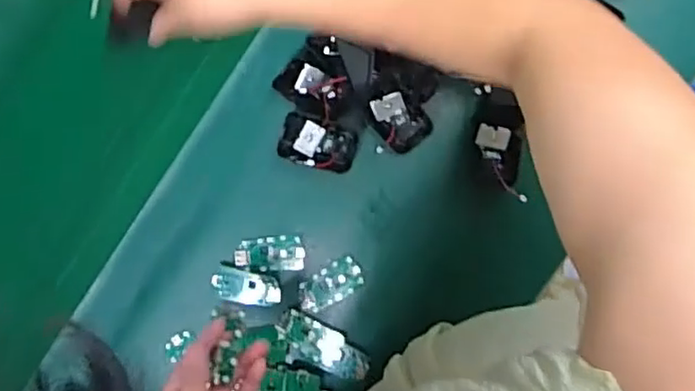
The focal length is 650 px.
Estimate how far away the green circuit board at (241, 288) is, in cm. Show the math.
Edge pixels: (210, 279), (281, 297)
Real size ≈ 6.8 cm
Size in the image = sqrt((281 - 210)^2 + (297 - 279)^2) = 73 px
Depth = focal length * real size / size in the image = 650 * 6.8 / 73 = 60.5 cm
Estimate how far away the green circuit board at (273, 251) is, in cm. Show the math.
Edge pixels: (232, 253), (306, 253)
Real size ≈ 6.9 cm
Size in the image = 306 - 232 = 74 px
Depth = focal length * real size / size in the image = 650 * 6.9 / 74 = 60.6 cm
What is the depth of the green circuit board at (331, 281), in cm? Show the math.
Edge pixels: (299, 306), (360, 266)
Real size ≈ 6.8 cm
Size in the image = sqrt((360 - 299)^2 + (306 - 266)^2) = 73 px
Depth = focal length * real size / size in the image = 650 * 6.8 / 73 = 60.5 cm
